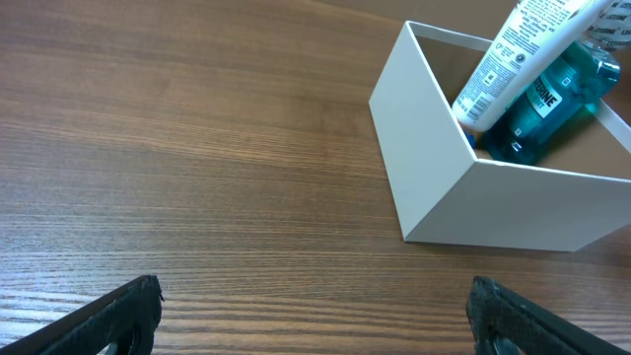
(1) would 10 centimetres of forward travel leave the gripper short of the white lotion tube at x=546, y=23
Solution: yes
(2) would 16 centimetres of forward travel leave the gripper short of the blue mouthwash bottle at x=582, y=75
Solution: yes
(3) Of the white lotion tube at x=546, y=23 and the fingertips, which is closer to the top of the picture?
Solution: the white lotion tube at x=546, y=23
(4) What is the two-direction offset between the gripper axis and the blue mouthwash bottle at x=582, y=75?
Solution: right by 23.3 centimetres, then up by 3.1 centimetres
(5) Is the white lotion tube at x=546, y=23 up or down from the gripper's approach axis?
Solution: up
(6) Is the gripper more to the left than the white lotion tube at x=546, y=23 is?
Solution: yes
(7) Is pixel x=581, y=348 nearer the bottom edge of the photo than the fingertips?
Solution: yes
